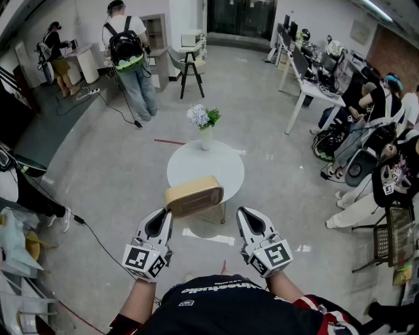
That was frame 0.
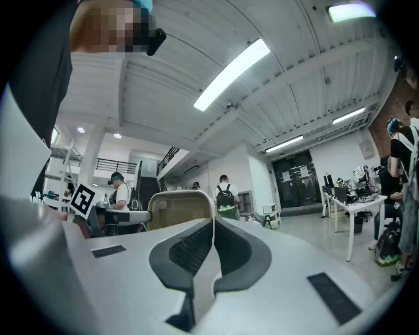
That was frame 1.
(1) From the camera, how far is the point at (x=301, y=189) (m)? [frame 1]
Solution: It's about 3.77 meters away.
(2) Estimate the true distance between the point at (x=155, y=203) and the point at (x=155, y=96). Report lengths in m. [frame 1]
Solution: Just about 2.18 meters.
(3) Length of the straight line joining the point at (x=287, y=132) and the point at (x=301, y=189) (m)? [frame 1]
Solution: About 2.99 meters, straight-line.
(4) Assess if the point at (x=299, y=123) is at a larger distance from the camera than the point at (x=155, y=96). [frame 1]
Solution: yes
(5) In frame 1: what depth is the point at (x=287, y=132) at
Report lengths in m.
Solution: Estimated at 2.83 meters.
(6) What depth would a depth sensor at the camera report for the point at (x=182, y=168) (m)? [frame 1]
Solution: 5.37 meters or so.
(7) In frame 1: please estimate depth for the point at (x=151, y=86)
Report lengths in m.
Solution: About 1.29 meters.
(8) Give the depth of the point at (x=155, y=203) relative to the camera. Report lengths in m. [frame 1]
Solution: The depth is 0.22 meters.
